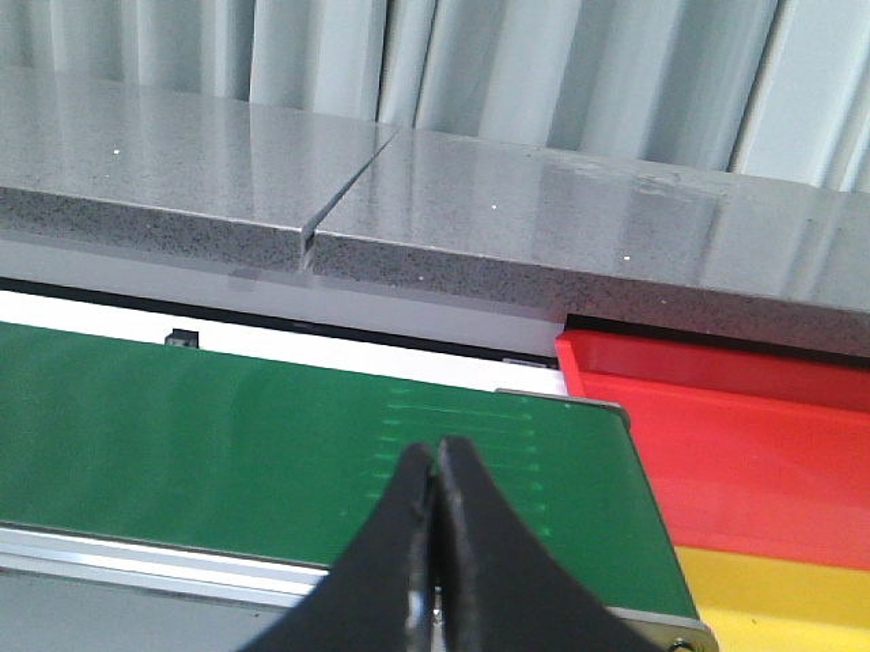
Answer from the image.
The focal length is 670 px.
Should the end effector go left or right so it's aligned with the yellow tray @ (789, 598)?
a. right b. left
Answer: a
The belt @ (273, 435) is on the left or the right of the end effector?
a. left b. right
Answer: a
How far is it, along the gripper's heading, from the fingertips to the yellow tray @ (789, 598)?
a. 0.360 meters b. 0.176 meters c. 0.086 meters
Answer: b
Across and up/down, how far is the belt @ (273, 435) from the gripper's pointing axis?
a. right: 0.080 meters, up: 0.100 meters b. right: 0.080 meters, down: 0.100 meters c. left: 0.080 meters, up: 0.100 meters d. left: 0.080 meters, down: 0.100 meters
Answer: d
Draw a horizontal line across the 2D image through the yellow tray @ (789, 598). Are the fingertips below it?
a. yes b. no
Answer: b
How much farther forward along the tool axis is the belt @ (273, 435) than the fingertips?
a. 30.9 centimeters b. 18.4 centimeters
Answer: b
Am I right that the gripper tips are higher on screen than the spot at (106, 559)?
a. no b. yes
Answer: b
